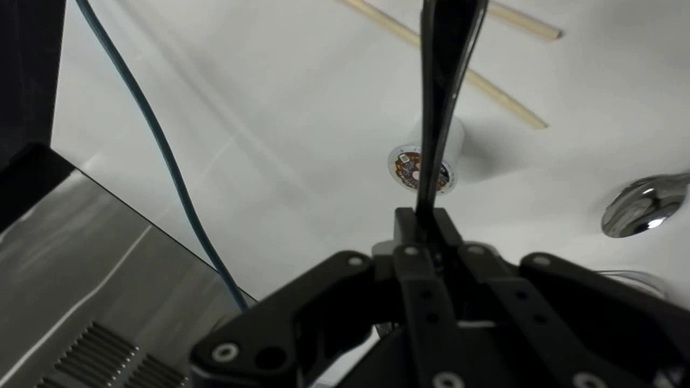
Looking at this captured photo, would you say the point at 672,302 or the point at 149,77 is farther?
the point at 149,77

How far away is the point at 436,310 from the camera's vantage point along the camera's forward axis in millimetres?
92

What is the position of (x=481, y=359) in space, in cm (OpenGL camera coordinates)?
(2.9, -3.5, -8.5)

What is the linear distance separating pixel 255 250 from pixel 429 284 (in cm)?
60.9

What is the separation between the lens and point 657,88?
0.213 m

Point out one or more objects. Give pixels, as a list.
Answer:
- slim shiny metal utensil (444,91)

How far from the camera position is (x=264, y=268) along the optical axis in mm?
727

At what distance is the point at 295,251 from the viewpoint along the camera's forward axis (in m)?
0.608

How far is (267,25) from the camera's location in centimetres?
29.7

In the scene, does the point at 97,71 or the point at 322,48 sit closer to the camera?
the point at 322,48

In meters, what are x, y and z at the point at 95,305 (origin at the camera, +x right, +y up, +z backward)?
(-0.915, -0.400, -1.435)

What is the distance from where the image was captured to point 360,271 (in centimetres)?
11.5

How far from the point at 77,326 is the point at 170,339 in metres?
0.337

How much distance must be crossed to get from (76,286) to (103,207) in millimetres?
290

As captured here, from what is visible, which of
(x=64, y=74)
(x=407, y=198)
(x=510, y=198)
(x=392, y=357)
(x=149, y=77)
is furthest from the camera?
(x=64, y=74)

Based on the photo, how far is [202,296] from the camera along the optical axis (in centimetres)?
172.5

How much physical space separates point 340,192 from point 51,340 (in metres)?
1.440

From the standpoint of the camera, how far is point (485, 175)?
31.6 cm
